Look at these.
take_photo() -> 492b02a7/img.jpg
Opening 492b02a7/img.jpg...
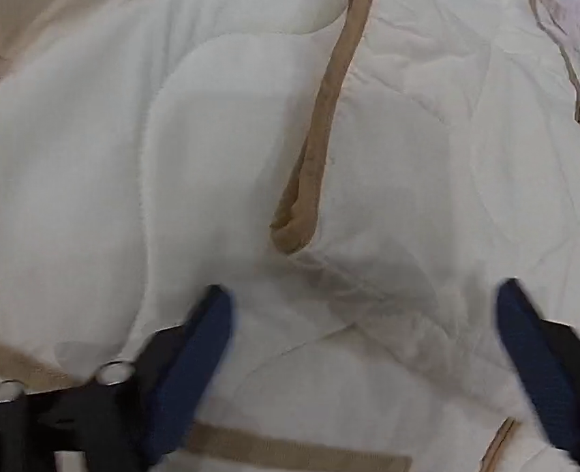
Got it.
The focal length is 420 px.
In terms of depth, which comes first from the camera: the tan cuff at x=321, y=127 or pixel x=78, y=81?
pixel x=78, y=81

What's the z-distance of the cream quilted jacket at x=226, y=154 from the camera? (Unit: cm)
14.1

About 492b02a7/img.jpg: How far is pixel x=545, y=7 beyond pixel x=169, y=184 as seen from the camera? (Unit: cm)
13.3

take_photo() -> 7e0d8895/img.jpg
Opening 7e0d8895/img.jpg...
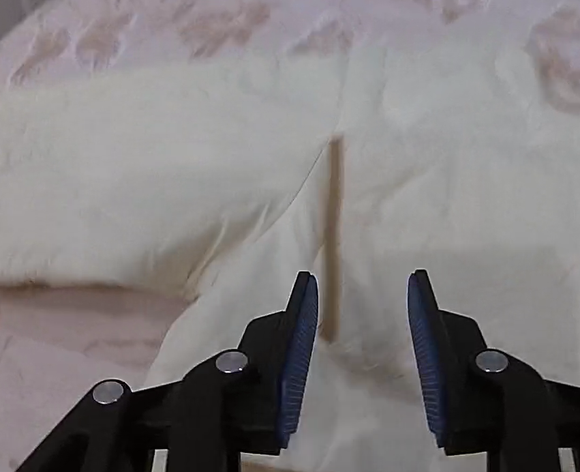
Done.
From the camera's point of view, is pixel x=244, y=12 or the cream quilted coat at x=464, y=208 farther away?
pixel x=244, y=12

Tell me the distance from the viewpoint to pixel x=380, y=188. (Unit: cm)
23.5

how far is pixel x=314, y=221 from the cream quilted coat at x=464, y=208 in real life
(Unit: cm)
8.8

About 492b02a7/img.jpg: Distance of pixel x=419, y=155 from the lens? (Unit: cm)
17.3

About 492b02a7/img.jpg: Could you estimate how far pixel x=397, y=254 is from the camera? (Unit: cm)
16.4

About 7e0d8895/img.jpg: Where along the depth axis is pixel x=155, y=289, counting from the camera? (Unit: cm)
21.4

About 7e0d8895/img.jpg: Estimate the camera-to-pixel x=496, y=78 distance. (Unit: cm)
28.8

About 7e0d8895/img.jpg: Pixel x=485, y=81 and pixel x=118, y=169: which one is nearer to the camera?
pixel x=118, y=169

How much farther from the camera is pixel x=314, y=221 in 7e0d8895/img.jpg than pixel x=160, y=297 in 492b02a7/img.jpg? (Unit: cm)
9.3

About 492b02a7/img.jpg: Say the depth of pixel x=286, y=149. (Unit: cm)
14.9

